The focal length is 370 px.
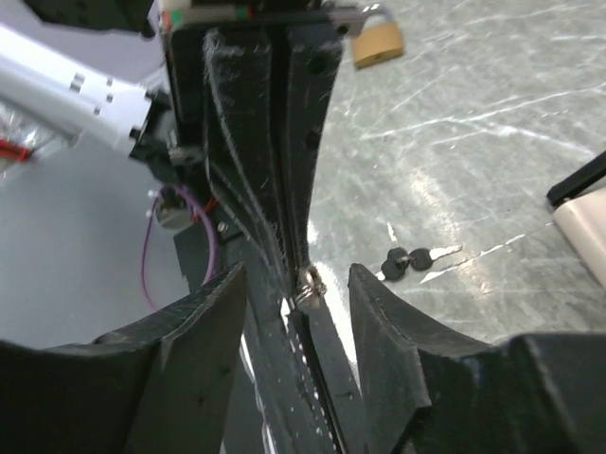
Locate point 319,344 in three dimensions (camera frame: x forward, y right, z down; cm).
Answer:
(40.0, 1.0, 12.9)

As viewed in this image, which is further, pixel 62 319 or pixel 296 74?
pixel 62 319

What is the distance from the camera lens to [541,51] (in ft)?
1.400

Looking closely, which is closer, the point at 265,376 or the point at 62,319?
the point at 265,376

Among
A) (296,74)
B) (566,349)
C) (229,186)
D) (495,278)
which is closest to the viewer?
(566,349)

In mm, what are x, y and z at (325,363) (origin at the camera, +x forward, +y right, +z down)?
(391, 16, 146)

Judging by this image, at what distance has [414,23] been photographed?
507 millimetres

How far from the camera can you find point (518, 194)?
380mm

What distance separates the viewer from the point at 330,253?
432 mm

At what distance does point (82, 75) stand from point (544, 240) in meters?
0.479

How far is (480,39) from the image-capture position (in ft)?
1.513

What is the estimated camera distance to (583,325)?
0.322 meters

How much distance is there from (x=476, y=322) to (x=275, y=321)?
212mm

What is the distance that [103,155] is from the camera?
0.641 metres

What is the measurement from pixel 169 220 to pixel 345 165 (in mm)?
258

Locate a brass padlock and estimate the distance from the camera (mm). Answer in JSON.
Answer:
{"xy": [378, 40], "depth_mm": 496}

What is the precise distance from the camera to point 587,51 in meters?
0.407

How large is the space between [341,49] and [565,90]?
384mm
